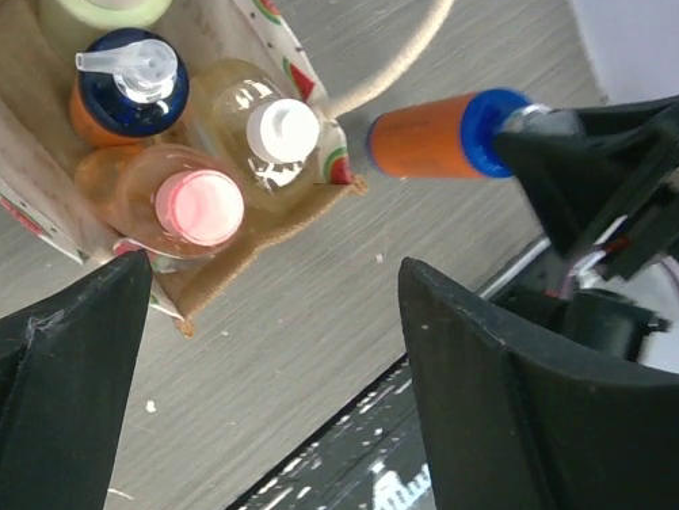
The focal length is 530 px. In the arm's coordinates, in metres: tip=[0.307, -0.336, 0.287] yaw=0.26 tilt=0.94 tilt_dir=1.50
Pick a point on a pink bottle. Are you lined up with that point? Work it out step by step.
Pink bottle: pixel (167, 195)
Spot straight below the gripper: (203, 240)
Offset right in the image ≈ -0.013 m
Offset up in the image ≈ 0.018 m
Image right, in the arm's axes = (cos(yaw), sin(yaw)) = (cos(0.26), sin(0.26)) = (0.966, 0.257)
Image up, in the arm's axes = (-sin(yaw), cos(yaw)) = (-0.257, 0.966)
Move = offset right · image right + offset up · image up = -0.013 · (0.966, 0.257) + 0.018 · (-0.257, 0.966) = (-0.017, 0.014) m
Goal = tip + move = (0.307, -0.336) + (-0.017, 0.014) = (0.290, -0.322) m
Length of the move = √((-0.017)² + 0.014²) = 0.022 m
Lined up (within 0.02 m)? 0.022 ≥ 0.02, so no
